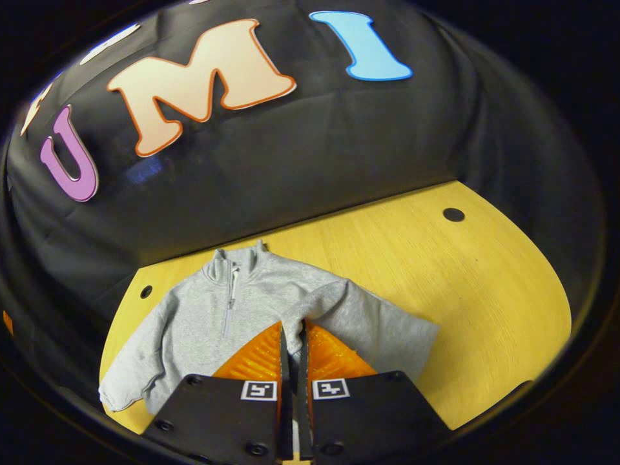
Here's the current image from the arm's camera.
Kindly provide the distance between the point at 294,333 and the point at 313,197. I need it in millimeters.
About 412 millimeters.
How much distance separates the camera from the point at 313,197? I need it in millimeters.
Estimated at 492 millimeters.
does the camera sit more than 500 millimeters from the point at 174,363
No.
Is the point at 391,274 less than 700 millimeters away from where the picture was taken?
Yes.
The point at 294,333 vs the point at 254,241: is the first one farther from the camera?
No.
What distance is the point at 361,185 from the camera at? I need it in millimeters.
The camera is 487 millimeters from the point at 361,185.
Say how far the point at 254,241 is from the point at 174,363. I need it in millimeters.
Just about 397 millimeters.
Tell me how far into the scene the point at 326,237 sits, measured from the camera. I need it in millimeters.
Somewhere near 482 millimeters.
